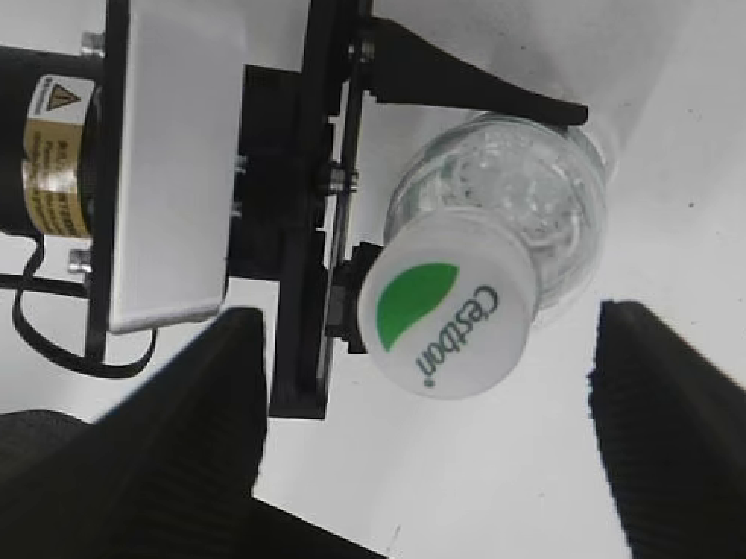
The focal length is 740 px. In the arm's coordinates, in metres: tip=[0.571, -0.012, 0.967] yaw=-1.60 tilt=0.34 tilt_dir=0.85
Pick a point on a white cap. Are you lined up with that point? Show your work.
White cap: at (447, 301)
Where the gripper would land: (447, 337)
Error right in the picture ≈ 0.000 m
Error up in the picture ≈ 0.006 m
Picture right, in the arm's axes = (cos(yaw), sin(yaw)) = (cos(-1.60), sin(-1.60)) = (-0.029, -1.000)
Picture up, in the arm's axes = (-sin(yaw), cos(yaw)) = (1.000, -0.029)
Move = error right × picture right + error up × picture up = 0.000 × (-0.029, -1.000) + 0.006 × (1.000, -0.029) = (0.006, 0.000) m
Target = tip + move = (0.571, -0.012) + (0.006, 0.000) = (0.577, -0.012) m
Distance to move = √(0.006² + 0.000²) = 0.006 m
Lined up (within 0.02 m)? 0.006 < 0.02, so yes
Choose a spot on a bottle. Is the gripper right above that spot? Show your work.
Bottle: at (494, 224)
Where the gripper would land: (447, 337)
Error right in the picture ≈ 0.006 m
Error up in the picture ≈ 0.017 m
Picture right, in the arm's axes = (cos(yaw), sin(yaw)) = (cos(-1.60), sin(-1.60)) = (-0.029, -1.000)
Picture up, in the arm's axes = (-sin(yaw), cos(yaw)) = (1.000, -0.029)
Move = error right × picture right + error up × picture up = 0.006 × (-0.029, -1.000) + 0.017 × (1.000, -0.029) = (0.017, -0.006) m
Target = tip + move = (0.571, -0.012) + (0.017, -0.006) = (0.588, -0.018) m
Distance to move = √(0.017² + (-0.006)²) = 0.018 m
Lined up (within 0.02 m)? 0.018 < 0.02, so yes
